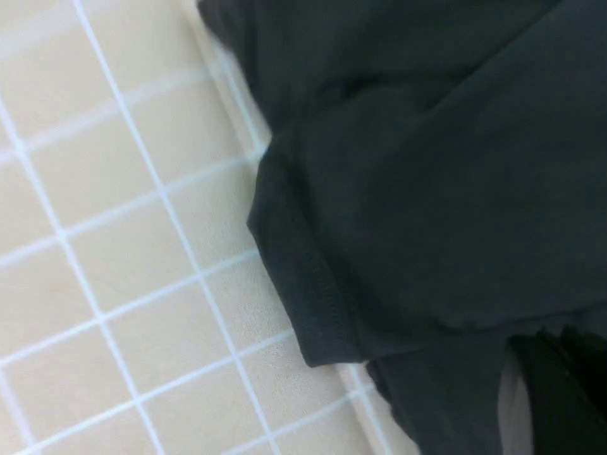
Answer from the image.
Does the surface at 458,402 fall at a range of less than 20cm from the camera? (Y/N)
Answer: N
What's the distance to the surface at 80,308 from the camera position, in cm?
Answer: About 25.7cm.
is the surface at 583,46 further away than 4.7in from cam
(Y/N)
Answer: Y
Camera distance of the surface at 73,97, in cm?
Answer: 24.9cm or so.
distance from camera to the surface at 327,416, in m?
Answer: 0.264m or so.
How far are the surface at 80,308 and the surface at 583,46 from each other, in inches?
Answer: Around 9.7in, point to point.
